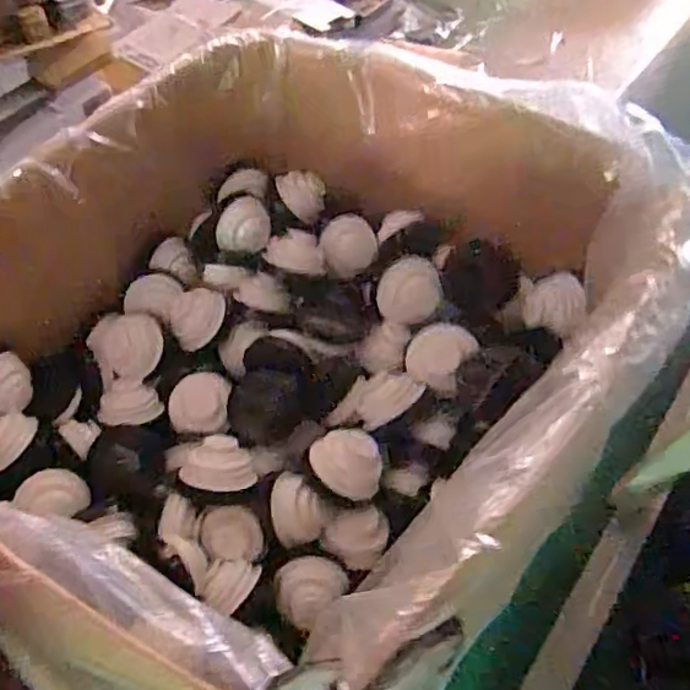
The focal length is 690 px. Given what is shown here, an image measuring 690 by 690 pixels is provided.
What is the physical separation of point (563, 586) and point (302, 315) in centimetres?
42.7

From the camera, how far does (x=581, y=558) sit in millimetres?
830

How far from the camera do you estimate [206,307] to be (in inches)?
29.93

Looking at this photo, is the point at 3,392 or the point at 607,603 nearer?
the point at 3,392

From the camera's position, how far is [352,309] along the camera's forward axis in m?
0.76

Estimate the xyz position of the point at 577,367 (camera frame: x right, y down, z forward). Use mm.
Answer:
(144, 17, 482)

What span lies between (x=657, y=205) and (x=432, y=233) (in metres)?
0.24

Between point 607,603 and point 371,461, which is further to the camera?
point 607,603

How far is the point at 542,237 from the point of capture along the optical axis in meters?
0.75

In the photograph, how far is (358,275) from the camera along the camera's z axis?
791mm

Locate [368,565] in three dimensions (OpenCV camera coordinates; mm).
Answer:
(14, 196, 609)

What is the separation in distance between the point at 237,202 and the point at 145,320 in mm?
181

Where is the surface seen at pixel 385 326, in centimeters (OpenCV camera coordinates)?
(3.3, -1.7, 74.4)

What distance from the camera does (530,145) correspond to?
0.74m

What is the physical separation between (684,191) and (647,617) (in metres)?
0.42

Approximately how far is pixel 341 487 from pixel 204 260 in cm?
33.5

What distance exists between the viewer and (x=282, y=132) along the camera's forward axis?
815 millimetres

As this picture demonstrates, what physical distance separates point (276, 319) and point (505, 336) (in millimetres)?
239

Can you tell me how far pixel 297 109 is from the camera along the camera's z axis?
79.5cm

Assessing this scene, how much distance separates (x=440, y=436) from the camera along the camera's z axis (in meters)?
0.68
